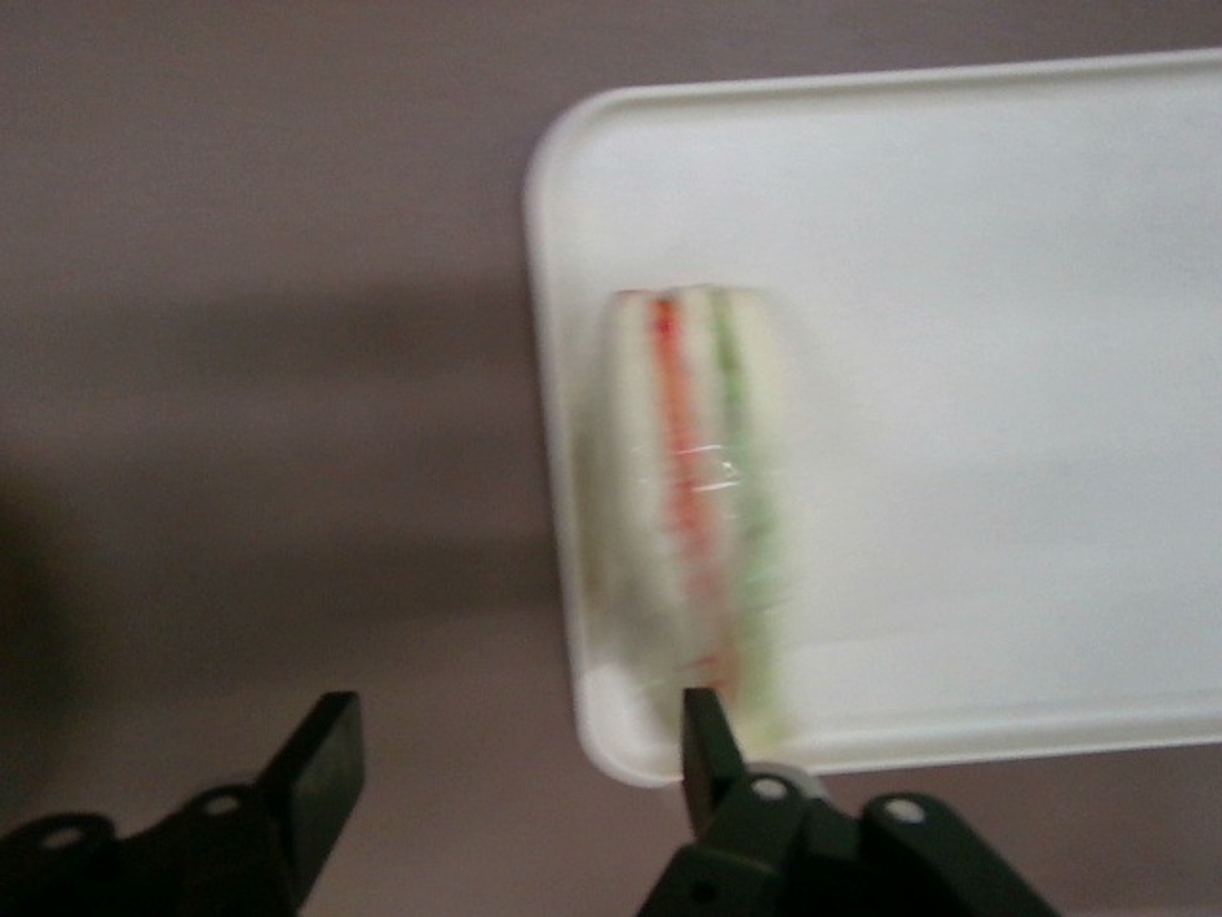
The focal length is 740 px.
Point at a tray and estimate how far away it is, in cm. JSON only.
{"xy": [978, 243], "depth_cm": 25.3}
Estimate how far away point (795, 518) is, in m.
0.286
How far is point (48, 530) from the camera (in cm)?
28.1
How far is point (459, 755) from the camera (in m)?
0.322
